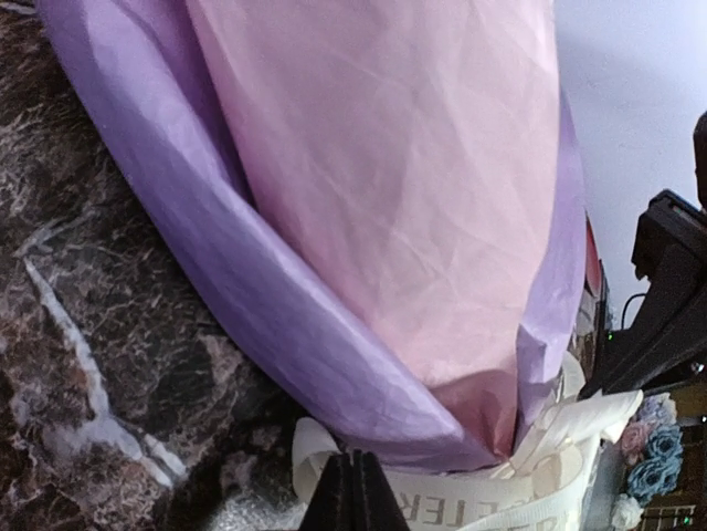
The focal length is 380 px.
sensor-to-point column 357, row 368 distance ... 0.08 meters
lens-to-point column 286, row 439 distance ... 0.11 meters
estimated 3D distance, point column 618, row 474 to point column 286, row 439 ... 0.82 meters
dist point column 539, row 232 to point column 558, row 30 ... 0.64 meters
more distant of point column 359, row 367 / point column 539, row 232 ... point column 359, row 367
distance from point column 92, row 403 to point column 359, row 367 ... 0.07 meters
